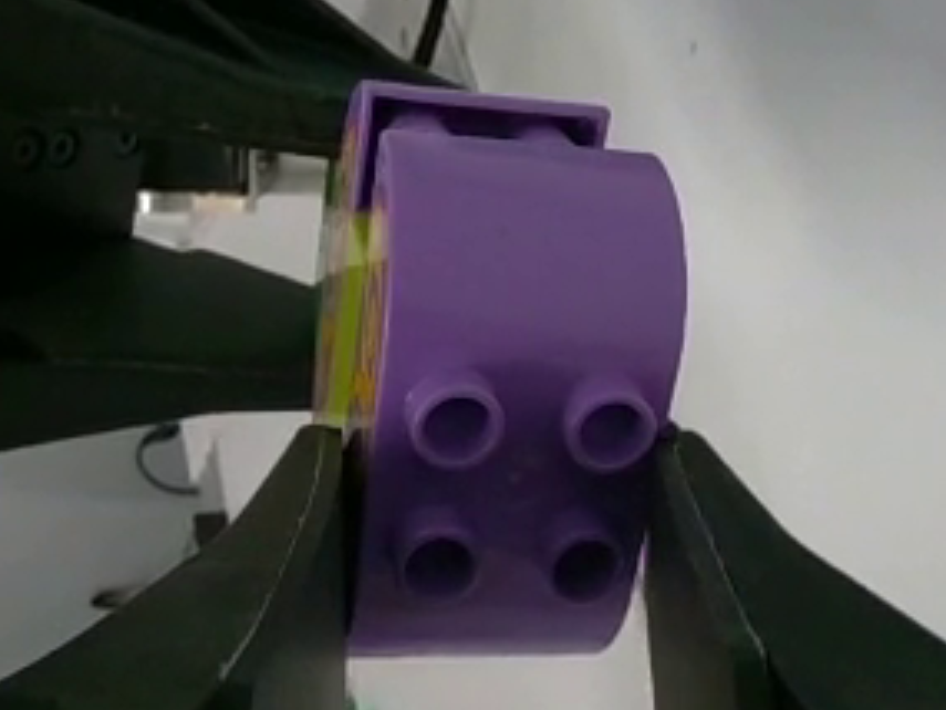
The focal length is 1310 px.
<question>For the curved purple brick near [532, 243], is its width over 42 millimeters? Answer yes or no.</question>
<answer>No.</answer>
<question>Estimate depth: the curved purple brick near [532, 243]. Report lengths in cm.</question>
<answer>~13.4 centimeters.</answer>
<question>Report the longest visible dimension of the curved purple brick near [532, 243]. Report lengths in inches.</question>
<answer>~2.6 inches.</answer>
